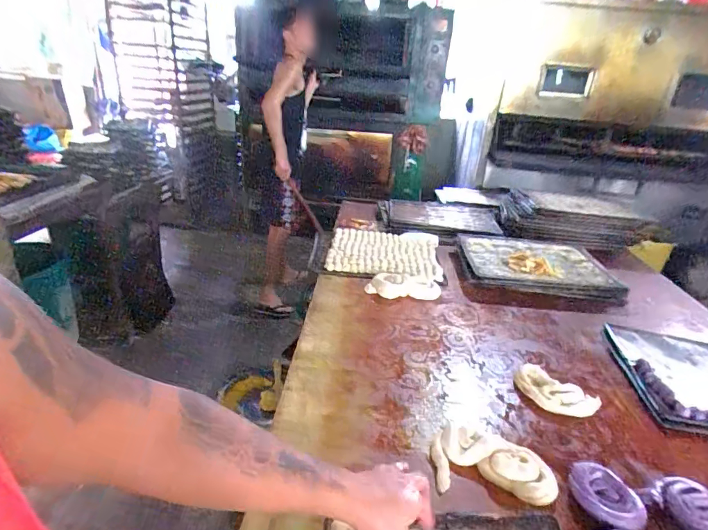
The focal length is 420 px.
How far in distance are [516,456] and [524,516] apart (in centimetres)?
10.1

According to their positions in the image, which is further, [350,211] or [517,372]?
[350,211]

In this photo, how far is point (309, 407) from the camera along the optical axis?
0.880m

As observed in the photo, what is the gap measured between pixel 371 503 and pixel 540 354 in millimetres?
672

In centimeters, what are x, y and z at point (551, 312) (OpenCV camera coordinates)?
(58.4, 14.1, 123.8)

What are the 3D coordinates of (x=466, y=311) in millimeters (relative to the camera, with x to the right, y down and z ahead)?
(314, 129, 1166)

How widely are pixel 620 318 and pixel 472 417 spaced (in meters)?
0.744

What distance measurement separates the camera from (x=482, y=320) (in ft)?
3.723

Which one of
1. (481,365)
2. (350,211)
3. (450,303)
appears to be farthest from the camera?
(350,211)

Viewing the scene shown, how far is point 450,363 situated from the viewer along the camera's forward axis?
0.973 metres

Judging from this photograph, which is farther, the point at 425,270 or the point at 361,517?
the point at 425,270

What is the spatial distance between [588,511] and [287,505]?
473mm

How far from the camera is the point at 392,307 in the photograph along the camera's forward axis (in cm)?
120.7

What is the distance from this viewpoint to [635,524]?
24.32 inches

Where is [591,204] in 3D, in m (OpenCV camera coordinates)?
(1.020, -0.260, 1.794)

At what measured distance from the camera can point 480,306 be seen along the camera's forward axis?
119.9 cm

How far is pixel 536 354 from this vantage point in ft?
3.341

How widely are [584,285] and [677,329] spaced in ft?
0.880

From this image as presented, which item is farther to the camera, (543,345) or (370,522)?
(543,345)

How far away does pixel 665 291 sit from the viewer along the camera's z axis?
1304 mm

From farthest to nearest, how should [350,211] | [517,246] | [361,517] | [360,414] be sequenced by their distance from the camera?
[350,211]
[517,246]
[360,414]
[361,517]

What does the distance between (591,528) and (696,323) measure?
900mm

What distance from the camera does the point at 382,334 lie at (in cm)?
113.0
